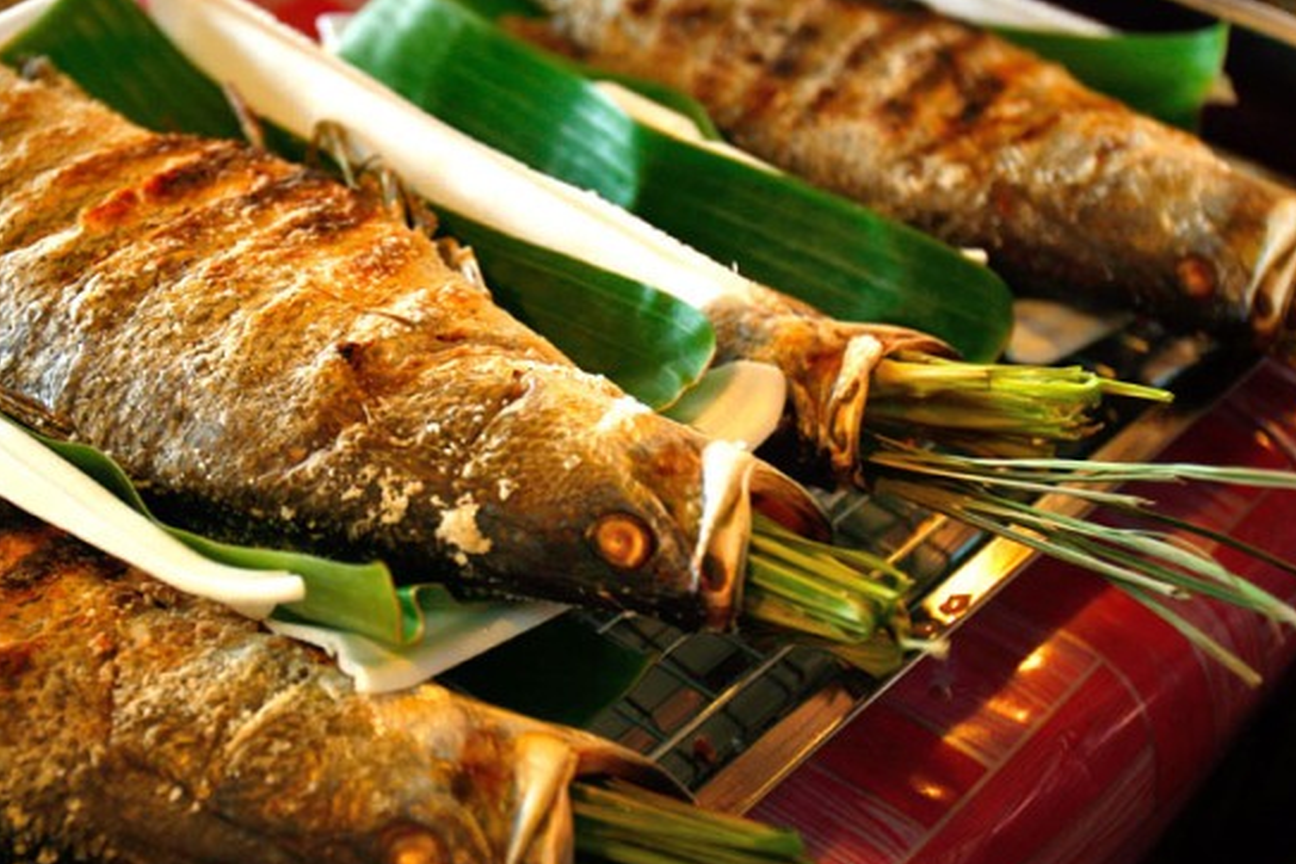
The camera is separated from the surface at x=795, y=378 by 0.520 metres.
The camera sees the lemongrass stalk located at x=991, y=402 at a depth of 0.513 metres.
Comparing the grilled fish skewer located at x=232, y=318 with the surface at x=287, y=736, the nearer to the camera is the surface at x=287, y=736.
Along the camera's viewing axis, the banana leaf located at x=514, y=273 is 0.562 metres out.
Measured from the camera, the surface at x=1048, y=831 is 0.509 metres away.
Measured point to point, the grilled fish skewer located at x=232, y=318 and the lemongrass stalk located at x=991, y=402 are 0.208 metres apart.
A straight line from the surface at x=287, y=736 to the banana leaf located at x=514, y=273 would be 0.188 metres long.
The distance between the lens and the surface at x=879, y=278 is 0.588 metres.
